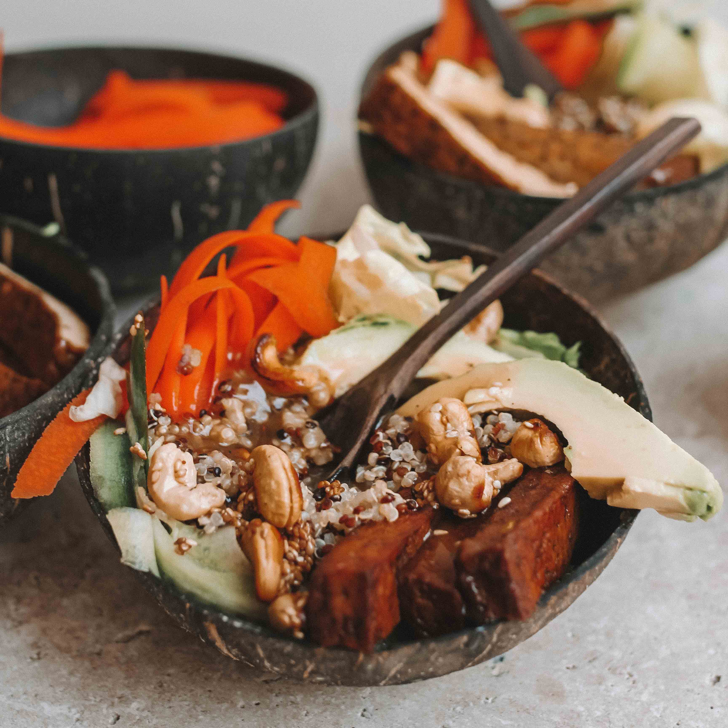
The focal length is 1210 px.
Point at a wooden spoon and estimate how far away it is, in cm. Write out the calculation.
Pixel: (488, 287)
Opposite edges: (327, 436), (691, 119)
Apparent size = √((691 - 327)² + (436 - 119)²) = 483 px
Physical size ≈ 12.7 cm
Depth = focal length × physical size / apparent size = 1210 × 12.7 / 483 = 31.8 cm
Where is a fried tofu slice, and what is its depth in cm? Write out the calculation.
Pixel: (445, 135)
Opposite edges: (370, 92), (567, 196)
Apparent size = √((567 - 370)² + (196 - 92)²) = 223 px
Physical size ≈ 7.2 cm
Depth = focal length × physical size / apparent size = 1210 × 7.2 / 223 = 39.1 cm
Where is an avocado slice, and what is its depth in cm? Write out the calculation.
Pixel: (592, 435)
Opposite edges: (468, 372), (721, 503)
Apparent size = √((721 - 468)² + (503 - 372)²) = 285 px
Physical size ≈ 6.5 cm
Depth = focal length × physical size / apparent size = 1210 × 6.5 / 285 = 27.6 cm
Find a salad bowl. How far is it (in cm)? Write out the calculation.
Pixel: (403, 645)
Opposite edges: (246, 662), (630, 365)
Apparent size = √((630 - 246)² + (662 - 365)²) = 485 px
Physical size ≈ 10.3 cm
Depth = focal length × physical size / apparent size = 1210 × 10.3 / 485 = 25.7 cm
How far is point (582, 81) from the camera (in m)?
0.48
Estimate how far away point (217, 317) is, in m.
0.30
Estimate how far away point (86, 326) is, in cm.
34.4
